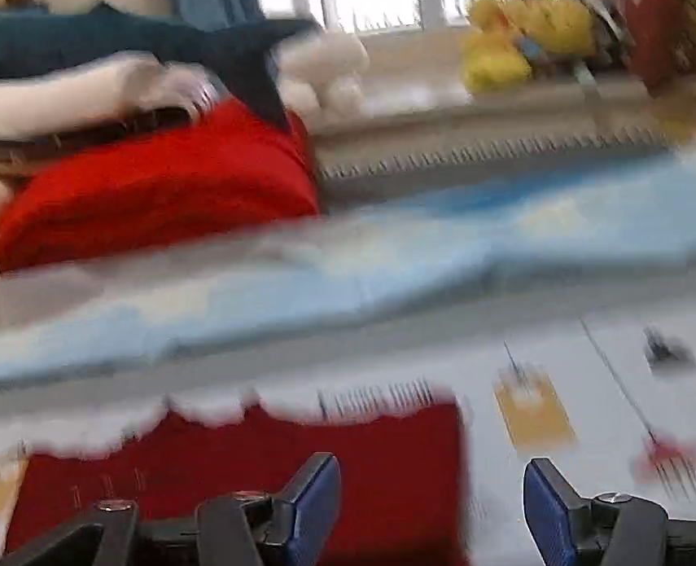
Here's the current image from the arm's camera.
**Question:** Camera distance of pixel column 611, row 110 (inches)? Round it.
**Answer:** 51 in

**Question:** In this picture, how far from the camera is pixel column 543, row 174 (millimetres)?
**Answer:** 1146 mm

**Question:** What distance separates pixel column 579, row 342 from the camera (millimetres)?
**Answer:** 637 mm

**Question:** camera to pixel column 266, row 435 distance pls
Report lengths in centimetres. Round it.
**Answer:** 59 cm

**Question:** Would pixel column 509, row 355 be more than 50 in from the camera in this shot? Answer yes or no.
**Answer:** No

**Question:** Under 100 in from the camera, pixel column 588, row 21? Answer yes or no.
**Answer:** Yes

